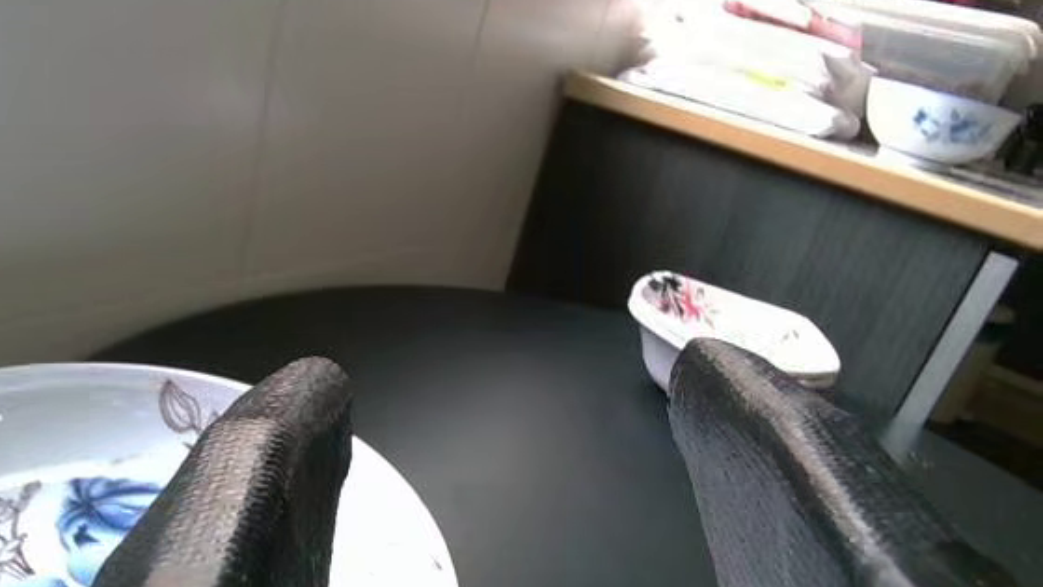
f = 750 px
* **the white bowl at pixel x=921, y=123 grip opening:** 55 mm
